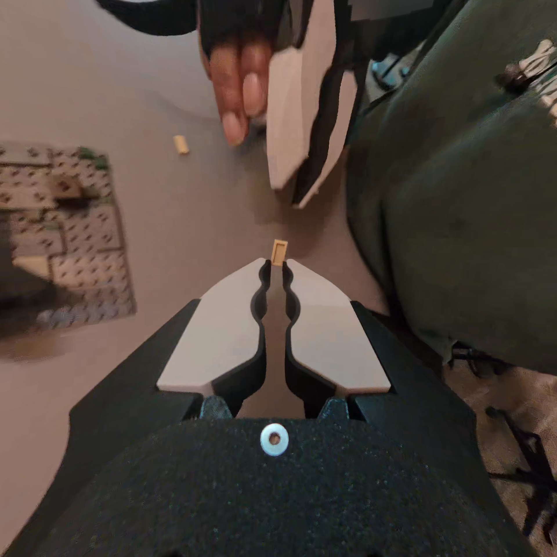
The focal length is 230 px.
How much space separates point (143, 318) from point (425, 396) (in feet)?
0.582

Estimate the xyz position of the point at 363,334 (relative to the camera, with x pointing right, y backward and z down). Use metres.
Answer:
(0.029, -0.080, 0.019)

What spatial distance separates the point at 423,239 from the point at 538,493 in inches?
83.88

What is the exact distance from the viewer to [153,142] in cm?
20.4

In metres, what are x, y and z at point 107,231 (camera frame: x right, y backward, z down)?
(-0.124, -0.169, -0.034)

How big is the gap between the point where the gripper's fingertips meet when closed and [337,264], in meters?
0.141

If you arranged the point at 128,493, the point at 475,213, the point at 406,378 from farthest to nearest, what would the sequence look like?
1. the point at 475,213
2. the point at 406,378
3. the point at 128,493

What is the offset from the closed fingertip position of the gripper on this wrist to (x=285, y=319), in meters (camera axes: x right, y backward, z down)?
(0.008, -0.079, 0.048)

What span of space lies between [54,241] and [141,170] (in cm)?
8.3

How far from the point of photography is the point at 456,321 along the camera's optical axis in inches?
8.82

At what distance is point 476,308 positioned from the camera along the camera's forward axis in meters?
0.206

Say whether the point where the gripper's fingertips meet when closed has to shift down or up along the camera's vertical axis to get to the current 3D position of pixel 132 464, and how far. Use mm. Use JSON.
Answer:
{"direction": "down", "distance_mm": 45}

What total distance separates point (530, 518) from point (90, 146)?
2.358 meters

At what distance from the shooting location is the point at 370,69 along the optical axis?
1.640m

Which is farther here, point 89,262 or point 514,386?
point 514,386

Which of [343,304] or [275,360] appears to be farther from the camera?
[275,360]

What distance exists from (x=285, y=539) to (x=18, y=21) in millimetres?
340

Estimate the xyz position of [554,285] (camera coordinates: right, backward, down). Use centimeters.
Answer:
(19.9, -16.8, 0.5)

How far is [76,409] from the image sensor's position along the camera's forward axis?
0.140 m

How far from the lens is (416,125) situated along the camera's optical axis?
22.4 cm

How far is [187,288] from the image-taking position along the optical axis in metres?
0.191

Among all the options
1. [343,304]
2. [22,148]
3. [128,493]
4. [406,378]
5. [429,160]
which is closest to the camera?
[128,493]

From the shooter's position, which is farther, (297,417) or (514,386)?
(514,386)

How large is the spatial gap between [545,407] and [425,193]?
105.22 inches

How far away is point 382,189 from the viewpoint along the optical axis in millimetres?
252

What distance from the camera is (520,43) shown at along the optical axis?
17.0 centimetres

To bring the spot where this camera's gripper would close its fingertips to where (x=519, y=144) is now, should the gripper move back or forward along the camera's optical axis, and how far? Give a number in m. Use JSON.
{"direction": "forward", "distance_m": 0.025}
